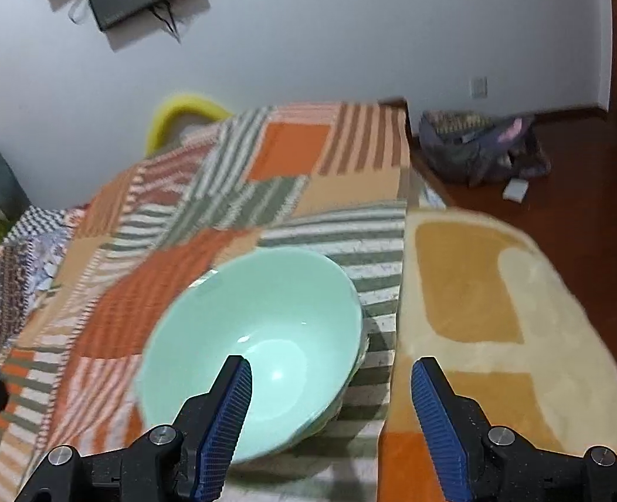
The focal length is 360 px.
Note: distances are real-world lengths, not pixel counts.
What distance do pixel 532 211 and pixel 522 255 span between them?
41.43 inches

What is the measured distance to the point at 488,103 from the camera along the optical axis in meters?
1.483

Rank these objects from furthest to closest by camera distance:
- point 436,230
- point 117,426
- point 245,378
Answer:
point 436,230 > point 117,426 > point 245,378

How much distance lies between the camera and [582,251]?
940mm

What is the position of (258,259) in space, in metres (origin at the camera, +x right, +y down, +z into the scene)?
(-0.037, 0.006, 0.268)

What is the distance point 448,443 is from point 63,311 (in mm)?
514

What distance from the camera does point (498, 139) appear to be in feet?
3.673

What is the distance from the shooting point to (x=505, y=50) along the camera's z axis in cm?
130.8

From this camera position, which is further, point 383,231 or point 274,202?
point 274,202

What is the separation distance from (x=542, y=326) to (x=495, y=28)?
160.9cm

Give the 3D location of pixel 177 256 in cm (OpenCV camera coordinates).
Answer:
(-14.0, 0.5, 37.0)

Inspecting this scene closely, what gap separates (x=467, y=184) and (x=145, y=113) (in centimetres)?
131.0

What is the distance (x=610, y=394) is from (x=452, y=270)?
0.512 feet

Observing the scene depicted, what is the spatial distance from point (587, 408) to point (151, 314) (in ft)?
1.179

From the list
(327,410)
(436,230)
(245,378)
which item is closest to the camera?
(245,378)

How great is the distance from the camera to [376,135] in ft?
1.873

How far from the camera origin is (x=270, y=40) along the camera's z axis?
122.7 cm

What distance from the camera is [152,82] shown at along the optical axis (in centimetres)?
124.9

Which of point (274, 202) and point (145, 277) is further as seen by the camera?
point (274, 202)

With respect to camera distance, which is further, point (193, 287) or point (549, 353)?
point (193, 287)

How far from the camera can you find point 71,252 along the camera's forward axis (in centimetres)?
63.1

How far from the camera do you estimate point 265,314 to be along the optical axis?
0.264 m

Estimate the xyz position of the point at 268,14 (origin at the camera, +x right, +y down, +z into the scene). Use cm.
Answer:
(-16.3, -89.4, 115.8)
